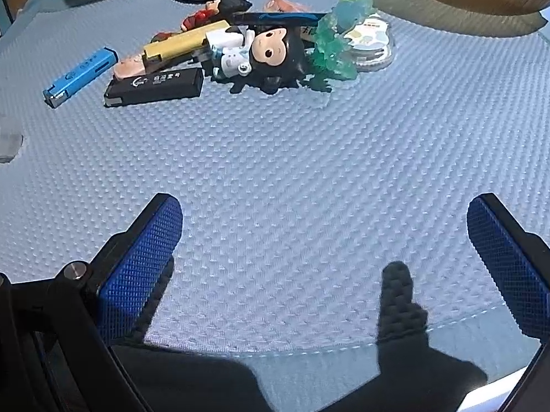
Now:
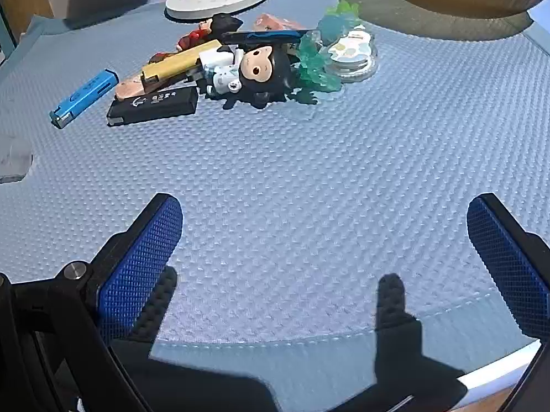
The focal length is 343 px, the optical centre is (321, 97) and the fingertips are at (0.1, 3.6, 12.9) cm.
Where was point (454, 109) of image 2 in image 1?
[474, 104]
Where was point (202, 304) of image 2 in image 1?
[206, 307]
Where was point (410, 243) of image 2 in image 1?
[434, 244]
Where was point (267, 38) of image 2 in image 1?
[281, 19]
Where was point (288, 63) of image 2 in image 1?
[302, 47]
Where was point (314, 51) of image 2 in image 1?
[330, 35]
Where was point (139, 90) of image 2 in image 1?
[139, 69]
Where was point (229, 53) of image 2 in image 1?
[238, 34]
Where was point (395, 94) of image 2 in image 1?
[413, 85]
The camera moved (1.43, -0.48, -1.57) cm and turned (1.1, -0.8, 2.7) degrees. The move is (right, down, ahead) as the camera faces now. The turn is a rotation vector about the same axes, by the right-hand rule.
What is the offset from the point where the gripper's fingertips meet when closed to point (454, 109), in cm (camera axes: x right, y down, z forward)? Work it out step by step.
Same point in image 1: (474, 104)
Lens distortion: too large to triangulate
Depth by eye ≈ 24.9 cm
Right of the camera ≈ 10.2 cm
Down from the camera ≈ 0.9 cm
From the fingertips = (right, down, depth) − fingertips = (10.2, 0.9, 24.9) − (0.1, 3.6, 12.9) = (10.1, -2.7, 12.0) cm
Is that point where the fingertips would close? no
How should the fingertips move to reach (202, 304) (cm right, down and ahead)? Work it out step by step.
Same point in image 1: (206, 307)
Lens distortion: too large to triangulate
Depth by eye ≈ 13.9 cm
Right of the camera ≈ -5.9 cm
Down from the camera ≈ 10.2 cm
From the fingertips = (right, down, depth) − fingertips = (-5.9, 10.2, 13.9) − (0.1, 3.6, 12.9) = (-6.0, 6.6, 1.0) cm
Is that point where the fingertips would close? no
